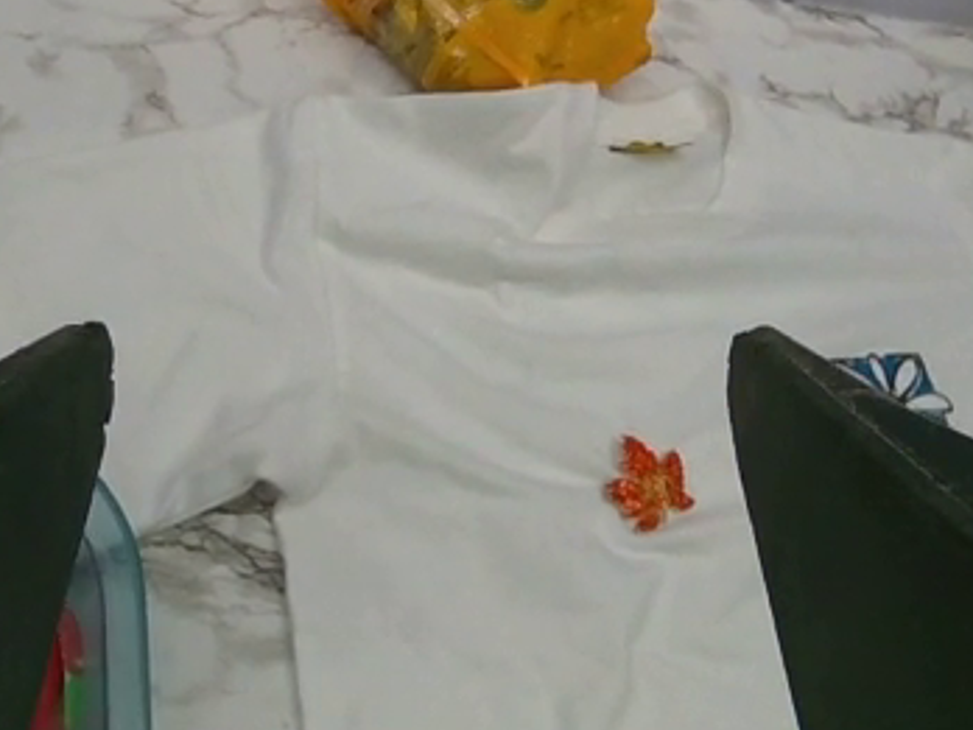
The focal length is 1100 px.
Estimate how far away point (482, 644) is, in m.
0.462
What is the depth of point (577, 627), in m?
0.478
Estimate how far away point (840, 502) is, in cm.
10.6
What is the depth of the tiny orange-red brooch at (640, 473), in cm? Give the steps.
Real size ≈ 4.2 cm
Opposite edges: (620, 440), (667, 516)
Size in the image = √((667 − 620)² + (516 − 440)²) = 89 px
Distance = focal length × real size / size in the image = 1100 × 4.2 / 89 = 51.9 cm
